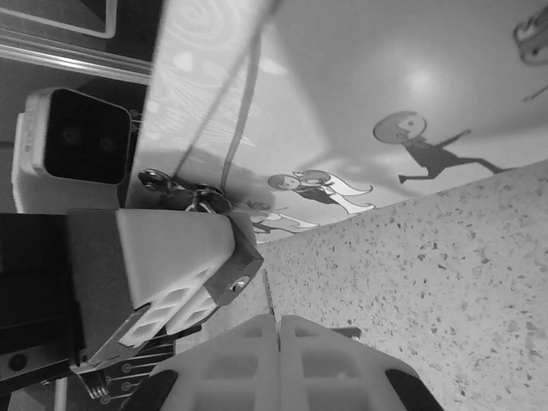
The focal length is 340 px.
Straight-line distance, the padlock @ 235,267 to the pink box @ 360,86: 7.4 cm.
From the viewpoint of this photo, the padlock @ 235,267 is 11.5 cm away.
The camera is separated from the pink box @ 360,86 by 6.3 cm.
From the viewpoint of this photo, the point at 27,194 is 15.4 cm away.
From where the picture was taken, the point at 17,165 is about 15.4 cm away.
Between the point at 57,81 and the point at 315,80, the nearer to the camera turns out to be the point at 315,80.
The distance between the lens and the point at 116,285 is 11.2 cm.
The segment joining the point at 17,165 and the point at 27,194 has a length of 1.4 cm.
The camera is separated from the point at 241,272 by 11.5 cm.
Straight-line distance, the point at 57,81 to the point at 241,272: 82.5 cm.
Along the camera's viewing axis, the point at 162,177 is 12.3 cm out.
